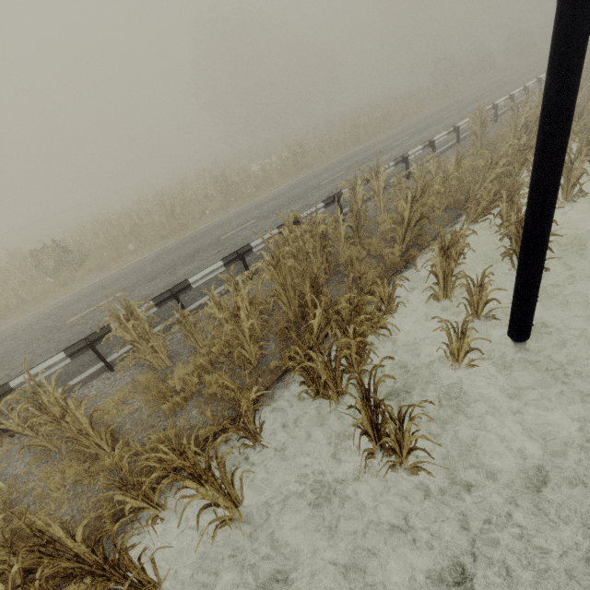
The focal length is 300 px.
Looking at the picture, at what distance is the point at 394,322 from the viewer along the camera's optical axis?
620 cm

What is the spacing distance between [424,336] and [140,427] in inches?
214

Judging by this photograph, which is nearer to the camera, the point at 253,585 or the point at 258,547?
the point at 253,585

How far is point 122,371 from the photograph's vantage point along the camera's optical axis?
6527mm

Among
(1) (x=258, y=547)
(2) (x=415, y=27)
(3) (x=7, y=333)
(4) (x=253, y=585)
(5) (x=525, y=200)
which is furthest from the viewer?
(2) (x=415, y=27)

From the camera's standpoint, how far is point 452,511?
3.41 metres

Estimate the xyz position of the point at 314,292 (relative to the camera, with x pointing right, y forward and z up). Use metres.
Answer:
(0.37, 5.45, 0.04)

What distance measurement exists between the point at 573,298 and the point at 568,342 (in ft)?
4.21

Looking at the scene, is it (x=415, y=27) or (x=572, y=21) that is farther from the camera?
(x=415, y=27)

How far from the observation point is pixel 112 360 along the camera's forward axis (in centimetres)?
691

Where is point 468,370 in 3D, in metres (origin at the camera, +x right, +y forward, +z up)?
(2.86, 4.86, -1.24)

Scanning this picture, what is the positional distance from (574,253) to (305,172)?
15642 mm

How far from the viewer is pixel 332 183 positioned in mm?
13820

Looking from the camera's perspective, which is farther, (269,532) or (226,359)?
(226,359)

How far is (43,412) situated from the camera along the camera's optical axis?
4.67 m

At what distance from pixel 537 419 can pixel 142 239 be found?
17.5 m

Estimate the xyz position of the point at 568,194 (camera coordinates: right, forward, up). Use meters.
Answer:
(6.95, 7.50, 2.57)

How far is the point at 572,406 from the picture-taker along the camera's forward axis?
3986 mm

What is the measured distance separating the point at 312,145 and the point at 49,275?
19077 millimetres

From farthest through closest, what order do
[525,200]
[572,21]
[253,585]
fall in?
[525,200]
[253,585]
[572,21]
